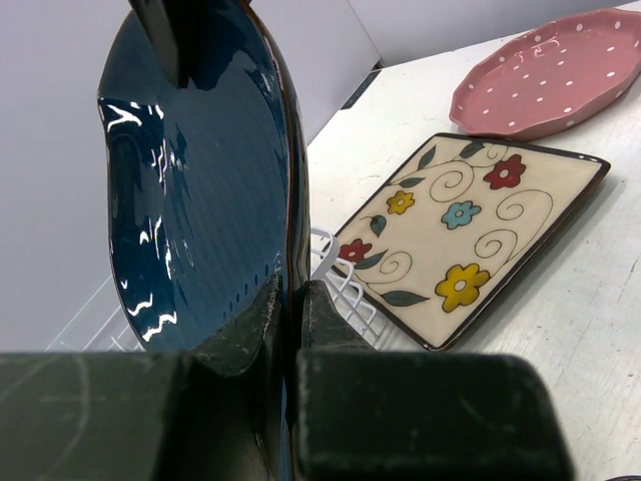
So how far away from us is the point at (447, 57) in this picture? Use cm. approx. 62.2 cm
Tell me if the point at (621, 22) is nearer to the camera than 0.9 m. yes
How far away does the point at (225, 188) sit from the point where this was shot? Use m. approx. 0.177 m
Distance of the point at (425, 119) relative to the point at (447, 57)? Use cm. approx. 15.6 cm
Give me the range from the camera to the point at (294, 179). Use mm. approx. 126 mm
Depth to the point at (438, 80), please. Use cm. approx. 59.3 cm
